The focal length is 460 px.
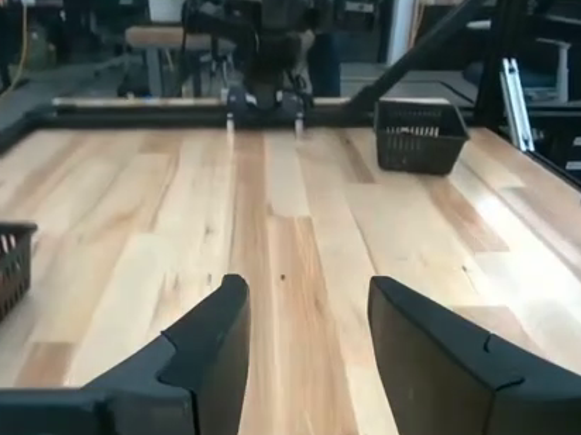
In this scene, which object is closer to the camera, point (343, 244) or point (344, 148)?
point (343, 244)

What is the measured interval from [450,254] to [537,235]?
0.101m

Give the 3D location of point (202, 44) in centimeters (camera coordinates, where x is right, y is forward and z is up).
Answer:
(-35.6, 182.7, 70.0)

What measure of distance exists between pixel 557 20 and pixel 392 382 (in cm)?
92.8

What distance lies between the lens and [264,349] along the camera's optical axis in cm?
30.7

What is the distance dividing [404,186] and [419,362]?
0.480 m

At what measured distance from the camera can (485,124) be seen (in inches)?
29.29

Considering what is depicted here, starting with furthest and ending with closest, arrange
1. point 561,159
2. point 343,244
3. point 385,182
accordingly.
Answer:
point 561,159
point 385,182
point 343,244

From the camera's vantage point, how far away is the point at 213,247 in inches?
16.47

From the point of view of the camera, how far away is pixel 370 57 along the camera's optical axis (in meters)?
4.506

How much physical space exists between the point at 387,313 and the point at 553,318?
30.9cm

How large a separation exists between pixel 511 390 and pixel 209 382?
39mm

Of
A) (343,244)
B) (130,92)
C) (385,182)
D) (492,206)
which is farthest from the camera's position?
(130,92)

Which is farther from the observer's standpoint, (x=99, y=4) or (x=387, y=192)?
(x=99, y=4)

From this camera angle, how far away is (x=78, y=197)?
1.643 ft

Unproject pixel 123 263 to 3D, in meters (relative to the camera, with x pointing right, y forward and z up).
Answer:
(-0.145, 0.392, -0.040)

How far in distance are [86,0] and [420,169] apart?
12.167 feet

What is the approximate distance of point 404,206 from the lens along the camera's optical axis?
498mm

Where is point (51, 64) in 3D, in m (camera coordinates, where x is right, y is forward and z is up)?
(-2.151, 4.008, 1.383)

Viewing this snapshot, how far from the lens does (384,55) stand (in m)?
4.645

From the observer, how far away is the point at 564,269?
0.398 metres

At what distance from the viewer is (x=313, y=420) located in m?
0.260

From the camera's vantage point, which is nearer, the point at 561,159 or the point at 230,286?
the point at 230,286
